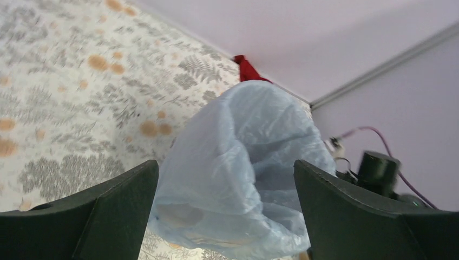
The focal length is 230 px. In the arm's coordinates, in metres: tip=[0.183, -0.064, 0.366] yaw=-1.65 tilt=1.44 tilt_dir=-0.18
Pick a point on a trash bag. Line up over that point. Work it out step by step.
Trash bag: pixel (227, 189)
Going straight down, the gripper lands at: (100, 227)
Error right in the picture ~ 0.062 m
Error up in the picture ~ 0.013 m
Picture right, in the arm's axes = (cos(yaw), sin(yaw)) = (cos(-1.65), sin(-1.65)) = (-0.079, -0.997)
Picture up, in the arm's axes = (-sin(yaw), cos(yaw)) = (0.997, -0.079)
Move = error right * picture right + error up * picture up = 0.062 * (-0.079, -0.997) + 0.013 * (0.997, -0.079) = (0.008, -0.063) m
Goal = tip + move = (0.183, -0.064) + (0.008, -0.063) = (0.191, -0.127) m
Distance to move = sqrt(0.008**2 + (-0.063)**2) = 0.064 m
Lined up before the move (within 0.02 m)? 0.064 >= 0.02, so no
